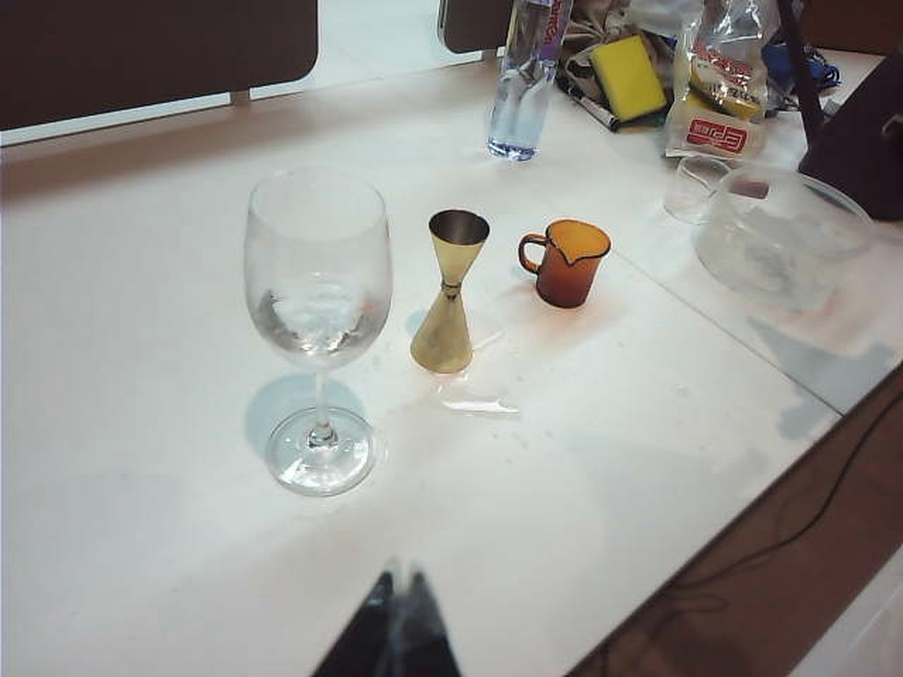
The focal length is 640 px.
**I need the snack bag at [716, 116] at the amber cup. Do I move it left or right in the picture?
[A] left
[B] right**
A

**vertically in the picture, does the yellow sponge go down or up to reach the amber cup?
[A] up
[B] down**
B

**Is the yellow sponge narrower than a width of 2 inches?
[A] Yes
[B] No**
B

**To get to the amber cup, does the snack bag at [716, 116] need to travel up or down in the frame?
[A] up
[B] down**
B

